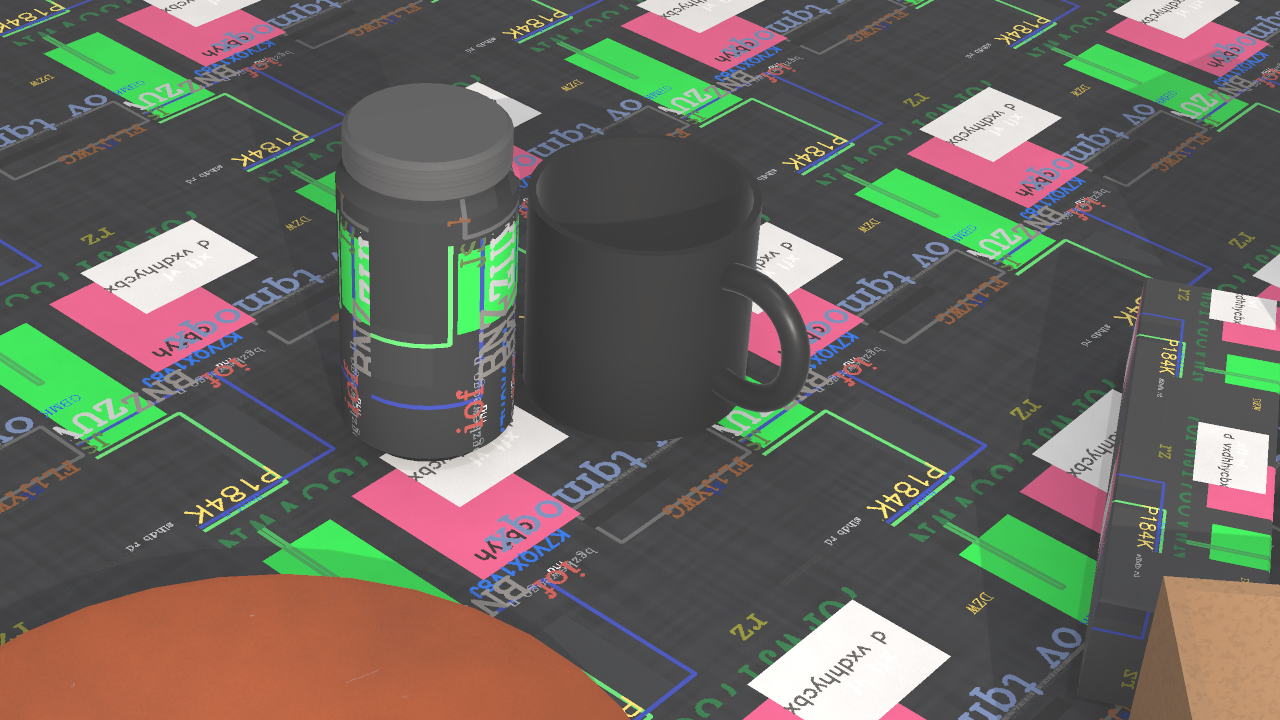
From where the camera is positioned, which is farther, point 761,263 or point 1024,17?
point 1024,17

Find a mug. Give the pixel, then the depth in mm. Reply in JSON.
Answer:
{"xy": [649, 309], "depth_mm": 781}

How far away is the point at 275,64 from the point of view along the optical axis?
3.362 ft

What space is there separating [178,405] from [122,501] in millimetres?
56

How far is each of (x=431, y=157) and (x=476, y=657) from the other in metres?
0.159

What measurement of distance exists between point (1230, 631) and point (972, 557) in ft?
0.424

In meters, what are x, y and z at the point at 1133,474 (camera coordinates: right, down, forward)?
(0.160, 0.037, 0.746)

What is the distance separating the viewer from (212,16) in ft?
3.473

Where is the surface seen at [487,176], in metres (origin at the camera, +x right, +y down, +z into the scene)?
(-0.049, -0.059, 0.738)

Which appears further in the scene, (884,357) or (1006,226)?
(1006,226)

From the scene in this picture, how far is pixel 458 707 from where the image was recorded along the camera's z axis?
0.686 metres

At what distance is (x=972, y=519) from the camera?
78.8 cm

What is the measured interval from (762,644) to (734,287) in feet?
0.413

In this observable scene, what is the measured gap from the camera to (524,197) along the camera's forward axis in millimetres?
944

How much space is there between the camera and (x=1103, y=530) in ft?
2.513

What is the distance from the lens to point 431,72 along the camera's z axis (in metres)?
1.026

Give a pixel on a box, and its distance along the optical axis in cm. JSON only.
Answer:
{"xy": [1184, 468], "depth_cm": 75.0}

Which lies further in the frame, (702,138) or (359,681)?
(702,138)

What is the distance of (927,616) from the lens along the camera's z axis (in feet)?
2.449
